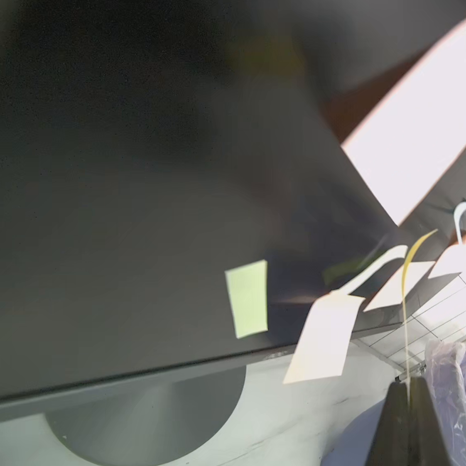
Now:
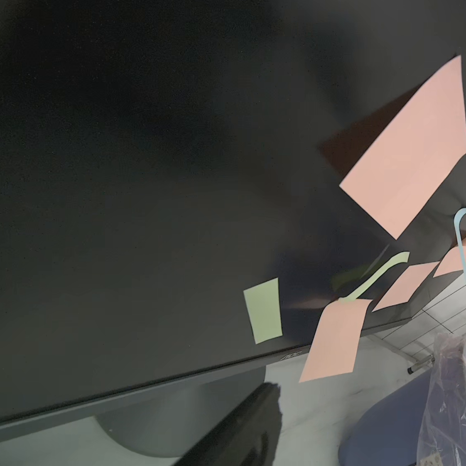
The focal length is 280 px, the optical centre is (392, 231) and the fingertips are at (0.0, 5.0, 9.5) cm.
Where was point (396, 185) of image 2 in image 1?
[401, 162]
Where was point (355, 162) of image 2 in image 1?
[360, 119]
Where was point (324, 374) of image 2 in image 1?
[310, 376]
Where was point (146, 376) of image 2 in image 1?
[123, 367]
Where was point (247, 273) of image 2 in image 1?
[231, 252]
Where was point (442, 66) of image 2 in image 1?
[460, 24]
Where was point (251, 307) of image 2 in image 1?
[234, 292]
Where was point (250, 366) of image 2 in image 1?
[229, 365]
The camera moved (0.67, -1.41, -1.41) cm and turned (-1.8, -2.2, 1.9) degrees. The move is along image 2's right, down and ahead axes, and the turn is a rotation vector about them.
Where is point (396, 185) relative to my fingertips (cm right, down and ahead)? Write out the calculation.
In image 1: (401, 162)
Lens distortion: small
With the camera's turn undone = (401, 162) rotated by (1.8, 2.2, -1.9) degrees = (409, 152)
Disparity in y = 152 - 185 = -33 px
Pixels from centre = 152 - 231 = -79 px
Depth = (focal length * move down - pixels from centre * move ahead) / disparity = (280 * (-1.41) - (-79) * (-1.41)) / (-33) = (-394.8 - 111.39) / (-33) = -506.19 / (-33) = 15.3 cm
Right of the camera = (x - centre x) * depth / focal length = (396 - 392) * 15.3 / 280 = 0.2 cm
Down from the camera = (y - centre y) * depth / focal length = (185 - 231) * 15.3 / 280 = -2.5 cm
From the fingertips = (right, down, depth) - fingertips = (0.2, -2.5, 15.3) - (0.0, 5.0, 9.5) = (0.2, -7.5, 5.8) cm
Between the fingers? no
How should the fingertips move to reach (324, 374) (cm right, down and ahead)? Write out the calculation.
In image 1: (310, 376)
Lens distortion: small
With the camera's turn undone = (310, 376) rotated by (1.8, 2.2, -1.9) degrees = (327, 366)
Disparity in y = 366 - 374 = -8 px, too small to triangulate
Depth by eye ~ 27.0 cm
Right of the camera ~ -6.5 cm
Down from the camera ~ 12.9 cm
From the fingertips = (right, down, depth) - fingertips = (-6.5, 12.9, 27.0) - (0.0, 5.0, 9.5) = (-6.5, 7.9, 17.5) cm
Between the fingers? no
